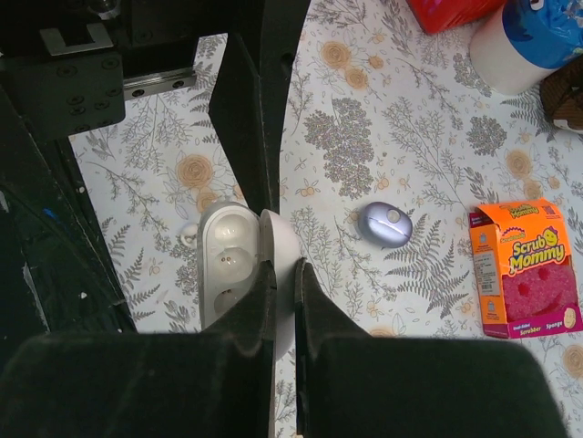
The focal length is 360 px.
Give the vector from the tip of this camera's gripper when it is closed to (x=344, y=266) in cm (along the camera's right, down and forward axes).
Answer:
(6.3, 3.2, 26.8)

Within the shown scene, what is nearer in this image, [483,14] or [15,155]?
[15,155]

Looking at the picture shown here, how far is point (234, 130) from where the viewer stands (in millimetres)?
167

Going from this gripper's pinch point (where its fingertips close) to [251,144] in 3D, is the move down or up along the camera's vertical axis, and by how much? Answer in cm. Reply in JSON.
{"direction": "up", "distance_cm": 5.4}

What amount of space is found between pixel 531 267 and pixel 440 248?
0.333ft

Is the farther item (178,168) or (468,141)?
(468,141)

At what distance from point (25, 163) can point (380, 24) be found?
49.7cm

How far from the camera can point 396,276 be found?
42.6cm

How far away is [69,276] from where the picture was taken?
0.368 m

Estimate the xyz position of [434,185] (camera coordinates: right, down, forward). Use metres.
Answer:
(0.182, -0.048, 0.456)

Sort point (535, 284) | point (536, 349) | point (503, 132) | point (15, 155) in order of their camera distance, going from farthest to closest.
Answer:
point (503, 132), point (536, 349), point (535, 284), point (15, 155)

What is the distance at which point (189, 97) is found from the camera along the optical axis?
42.0cm

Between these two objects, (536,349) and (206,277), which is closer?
(206,277)

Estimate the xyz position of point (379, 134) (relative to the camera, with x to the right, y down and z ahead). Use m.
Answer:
(0.111, -0.112, 0.455)

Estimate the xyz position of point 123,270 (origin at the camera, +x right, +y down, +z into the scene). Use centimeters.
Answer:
(-17.7, 5.0, 37.5)

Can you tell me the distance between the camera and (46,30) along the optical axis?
11.6cm

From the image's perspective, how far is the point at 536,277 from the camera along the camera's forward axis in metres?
0.415

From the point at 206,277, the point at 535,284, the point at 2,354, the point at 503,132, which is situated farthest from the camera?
the point at 503,132

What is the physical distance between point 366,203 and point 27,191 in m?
0.369

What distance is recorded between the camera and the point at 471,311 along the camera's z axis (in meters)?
0.435

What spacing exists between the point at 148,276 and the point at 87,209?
9.7 centimetres

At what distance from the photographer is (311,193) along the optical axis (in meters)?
0.425

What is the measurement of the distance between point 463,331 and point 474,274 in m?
0.072

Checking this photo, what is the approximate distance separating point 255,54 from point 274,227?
65 millimetres

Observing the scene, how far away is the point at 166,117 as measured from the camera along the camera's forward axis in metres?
0.411

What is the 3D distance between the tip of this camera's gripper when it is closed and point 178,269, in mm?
266

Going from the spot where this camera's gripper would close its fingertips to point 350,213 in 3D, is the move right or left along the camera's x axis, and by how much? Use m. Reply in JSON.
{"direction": "right", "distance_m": 0.071}
